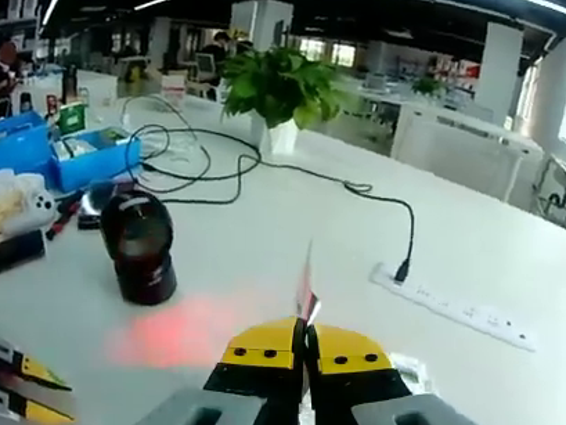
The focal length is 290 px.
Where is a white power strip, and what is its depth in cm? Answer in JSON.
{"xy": [450, 306], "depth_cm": 37.9}
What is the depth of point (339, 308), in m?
0.362
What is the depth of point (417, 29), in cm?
458.8
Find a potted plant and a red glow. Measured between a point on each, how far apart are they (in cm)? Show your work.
Potted plant: at (284, 94), depth ~ 72.2 cm
Red glow: at (183, 332), depth ~ 27.7 cm
Gap in the image plane ~ 39.6 cm
Depth gap = 72.2 - 27.7 = 44.5 cm
Distance = sqrt(gap in the image plane**2 + depth gap**2) = sqrt(39.6**2 + 44.5**2) = 59.6 cm
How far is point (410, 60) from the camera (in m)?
4.806
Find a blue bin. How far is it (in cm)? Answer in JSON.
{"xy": [65, 146], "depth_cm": 47.6}
